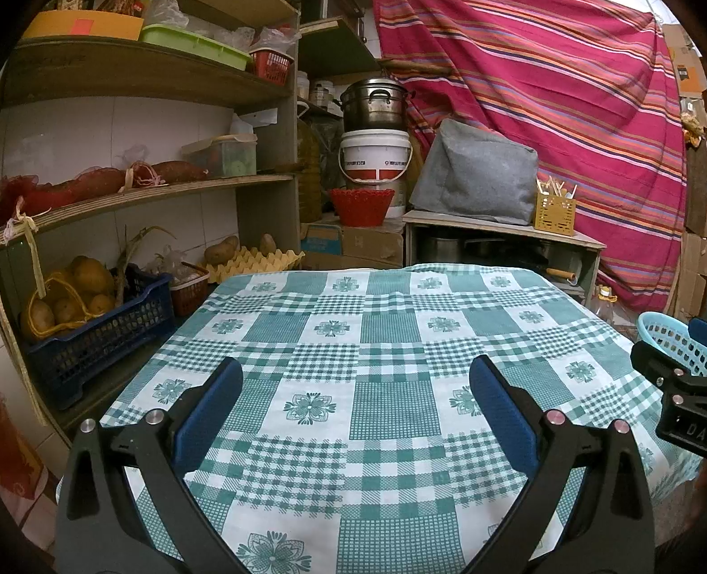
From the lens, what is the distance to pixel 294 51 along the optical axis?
64.7 centimetres

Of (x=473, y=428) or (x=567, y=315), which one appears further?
(x=567, y=315)

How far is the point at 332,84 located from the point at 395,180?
2.073 feet

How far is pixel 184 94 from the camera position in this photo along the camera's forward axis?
523 mm

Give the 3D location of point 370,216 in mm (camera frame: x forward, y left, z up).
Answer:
(906, -58, 234)

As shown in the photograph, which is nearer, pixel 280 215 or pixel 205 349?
pixel 205 349

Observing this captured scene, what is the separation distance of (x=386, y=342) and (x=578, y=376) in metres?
0.253

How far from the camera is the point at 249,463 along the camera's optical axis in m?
0.176

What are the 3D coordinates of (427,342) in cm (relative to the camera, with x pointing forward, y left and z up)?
(34.1, -9.5, -7.1)

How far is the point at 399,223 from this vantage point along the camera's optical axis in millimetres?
955

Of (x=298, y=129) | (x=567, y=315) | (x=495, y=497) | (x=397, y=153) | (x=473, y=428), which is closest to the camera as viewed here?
(x=495, y=497)

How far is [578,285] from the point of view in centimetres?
78.9

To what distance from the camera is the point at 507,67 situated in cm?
80.4

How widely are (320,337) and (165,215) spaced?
2.074 feet

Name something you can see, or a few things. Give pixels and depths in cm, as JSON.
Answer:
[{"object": "white plastic bucket", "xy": [376, 156], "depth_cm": 99.3}, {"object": "table", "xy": [390, 319], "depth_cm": 39.9}, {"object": "dented metal pot", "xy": [375, 104], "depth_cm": 91.2}, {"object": "striped magenta fabric", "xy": [556, 109], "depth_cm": 80.3}, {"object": "red scalloped bowl", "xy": [361, 206], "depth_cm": 88.5}]

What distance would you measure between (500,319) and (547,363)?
121mm

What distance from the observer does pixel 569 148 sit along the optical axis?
0.840m

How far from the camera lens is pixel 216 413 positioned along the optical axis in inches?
3.16
